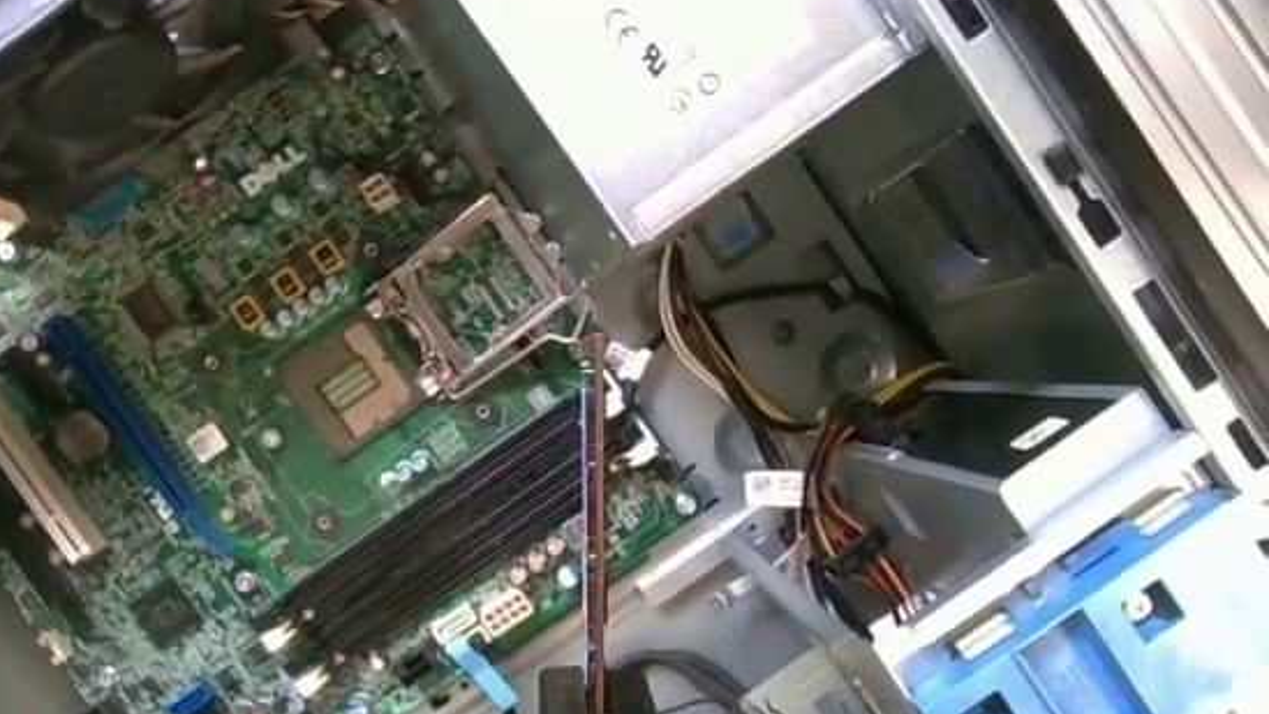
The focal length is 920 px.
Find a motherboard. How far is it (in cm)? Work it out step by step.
Pixel: (243, 417)
Edge pixels: (16, 601), (555, 259)
Apparent span = sqrt((555 - 16)**2 + (601 - 259)**2) = 638 px
True span ~ 24.8 cm
Distance from the camera = focal length * true span / apparent span = 920 * 24.8 / 638 = 35.8 cm
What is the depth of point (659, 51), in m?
0.204
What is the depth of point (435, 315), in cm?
34.1
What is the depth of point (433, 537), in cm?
34.8
